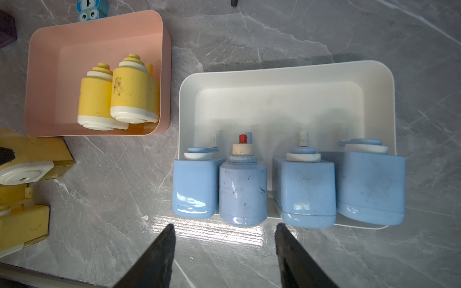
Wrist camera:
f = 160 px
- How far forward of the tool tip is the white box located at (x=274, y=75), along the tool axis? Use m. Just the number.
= 0.179
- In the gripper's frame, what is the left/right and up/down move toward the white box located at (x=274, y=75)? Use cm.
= 6.6 to the right, 6.3 up
